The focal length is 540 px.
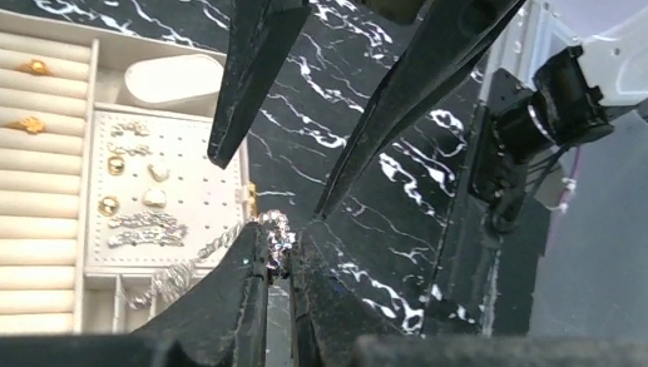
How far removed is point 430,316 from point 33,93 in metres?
0.375

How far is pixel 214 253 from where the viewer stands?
33.2cm

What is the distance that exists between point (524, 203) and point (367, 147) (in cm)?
49.9

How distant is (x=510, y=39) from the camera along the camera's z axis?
2.426 ft

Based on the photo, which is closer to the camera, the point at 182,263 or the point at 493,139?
the point at 182,263

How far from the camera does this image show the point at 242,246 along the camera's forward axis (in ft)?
0.403

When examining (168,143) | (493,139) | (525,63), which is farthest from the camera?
(525,63)

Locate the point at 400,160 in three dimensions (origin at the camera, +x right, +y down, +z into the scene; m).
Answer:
(0.076, -0.023, 0.555)

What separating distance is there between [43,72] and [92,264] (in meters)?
0.129

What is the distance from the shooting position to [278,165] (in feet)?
1.571

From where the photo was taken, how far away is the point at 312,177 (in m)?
0.493

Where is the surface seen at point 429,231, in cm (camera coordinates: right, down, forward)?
(10.2, 4.7, 54.1)

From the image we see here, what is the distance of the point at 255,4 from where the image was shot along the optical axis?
0.490 ft

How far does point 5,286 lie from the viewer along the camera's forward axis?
278mm

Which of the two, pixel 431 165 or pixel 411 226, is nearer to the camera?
pixel 411 226

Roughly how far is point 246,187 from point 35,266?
0.440 feet

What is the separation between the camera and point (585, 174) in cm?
71.0
